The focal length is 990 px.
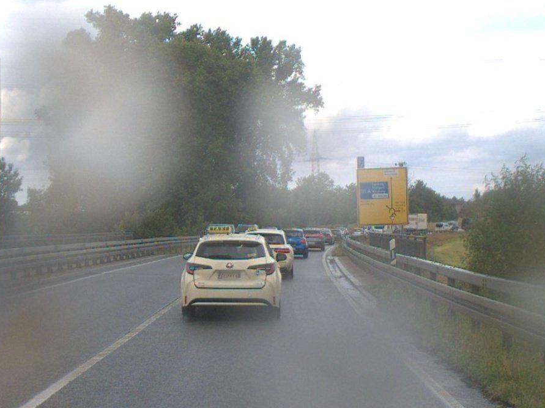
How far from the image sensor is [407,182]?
263ft

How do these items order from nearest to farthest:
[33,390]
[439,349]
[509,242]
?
[33,390], [439,349], [509,242]

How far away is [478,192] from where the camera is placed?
2044 cm

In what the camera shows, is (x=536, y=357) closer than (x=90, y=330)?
Yes

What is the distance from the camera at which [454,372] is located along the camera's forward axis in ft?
36.6

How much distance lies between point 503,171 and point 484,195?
65cm

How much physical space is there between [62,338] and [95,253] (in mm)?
22483

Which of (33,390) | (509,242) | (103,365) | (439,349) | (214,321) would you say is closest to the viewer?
(33,390)

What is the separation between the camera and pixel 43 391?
9.43m

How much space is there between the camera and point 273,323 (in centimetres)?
1650

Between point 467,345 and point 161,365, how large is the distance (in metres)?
3.95

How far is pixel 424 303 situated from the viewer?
1961 cm

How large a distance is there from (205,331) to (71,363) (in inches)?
160

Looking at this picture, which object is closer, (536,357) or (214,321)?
(536,357)

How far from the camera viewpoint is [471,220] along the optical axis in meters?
22.3

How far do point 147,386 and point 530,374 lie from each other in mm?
3976

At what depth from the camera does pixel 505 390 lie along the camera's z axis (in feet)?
30.8

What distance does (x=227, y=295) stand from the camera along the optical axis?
1643 centimetres

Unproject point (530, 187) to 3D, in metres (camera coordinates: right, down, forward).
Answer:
(5.19, -0.30, 20.00)

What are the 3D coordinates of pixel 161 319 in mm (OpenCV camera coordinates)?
(-1905, 1894, 16984)

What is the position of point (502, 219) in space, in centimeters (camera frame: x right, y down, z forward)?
(473, 30, 2040)

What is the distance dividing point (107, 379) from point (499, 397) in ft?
12.5

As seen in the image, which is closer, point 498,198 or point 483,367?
point 483,367
